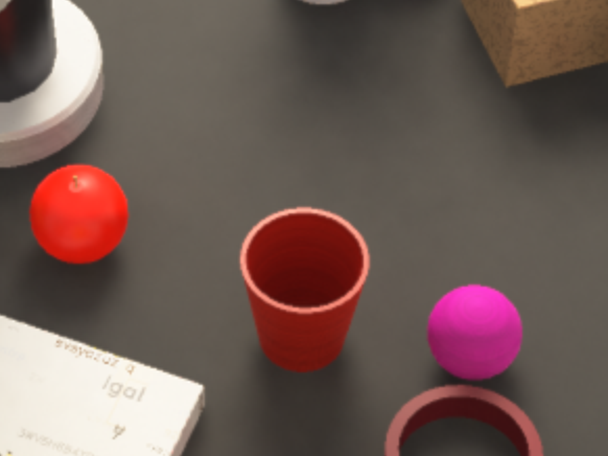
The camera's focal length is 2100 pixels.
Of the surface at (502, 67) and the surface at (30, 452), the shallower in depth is the surface at (30, 452).
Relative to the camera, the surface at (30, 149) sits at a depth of one hundred thirty-seven centimetres.
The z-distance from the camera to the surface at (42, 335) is one hundred twenty-eight centimetres.
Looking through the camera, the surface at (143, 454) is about one hundred twenty-three centimetres away.
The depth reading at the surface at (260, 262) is one hundred twenty-eight centimetres.
